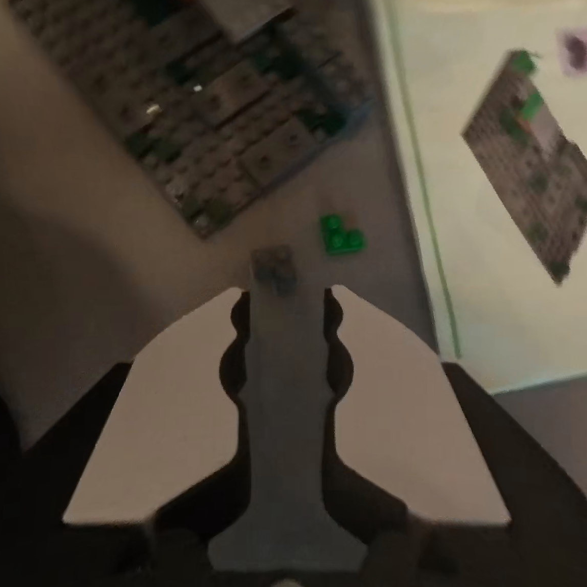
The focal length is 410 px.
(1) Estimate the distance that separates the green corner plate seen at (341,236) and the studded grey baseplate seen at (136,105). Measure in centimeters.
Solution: That's roughly 10.1 centimeters.
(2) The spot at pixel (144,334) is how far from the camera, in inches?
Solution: Depth: 6.4 inches.
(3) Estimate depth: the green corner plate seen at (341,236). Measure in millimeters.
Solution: It's roughly 178 millimeters from the lens.
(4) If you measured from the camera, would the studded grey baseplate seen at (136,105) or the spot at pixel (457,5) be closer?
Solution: The studded grey baseplate seen at (136,105), I think.
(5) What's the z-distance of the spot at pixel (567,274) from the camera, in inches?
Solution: The camera is 7.6 inches from the spot at pixel (567,274).
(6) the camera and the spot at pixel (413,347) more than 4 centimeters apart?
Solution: Yes.
